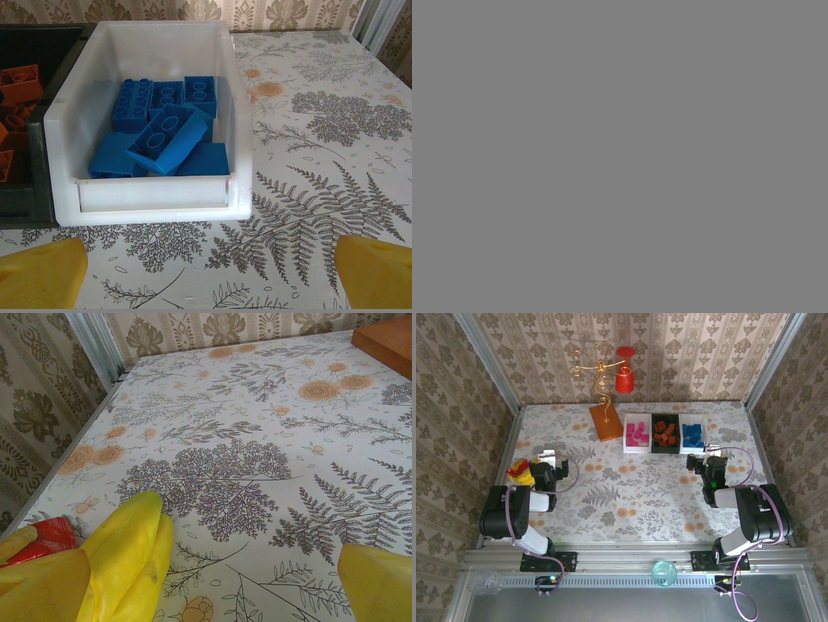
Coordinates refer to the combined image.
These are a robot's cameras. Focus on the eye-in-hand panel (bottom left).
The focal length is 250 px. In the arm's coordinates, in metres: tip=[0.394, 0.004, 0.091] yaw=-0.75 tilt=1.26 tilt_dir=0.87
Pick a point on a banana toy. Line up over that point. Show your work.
Banana toy: at (131, 551)
Going straight down, the gripper lands at: (235, 618)
Gap right in the image: about -0.047 m
Gap up in the image: about 0.021 m
Image right, in the arm's axes = (cos(yaw), sin(yaw)) = (cos(-0.75), sin(-0.75)) = (0.732, -0.682)
Image up, in the arm's axes = (-sin(yaw), cos(yaw)) = (0.682, 0.732)
Move = gap right * image right + gap up * image up = -0.047 * (0.732, -0.682) + 0.021 * (0.682, 0.732) = (-0.020, 0.047) m
Goal = tip + move = (0.394, 0.004) + (-0.020, 0.047) = (0.374, 0.051) m
Length of the move = sqrt((-0.020)^2 + 0.047^2) = 0.051 m
Lined up before the move (within 0.02 m)? 0.051 >= 0.02, so no
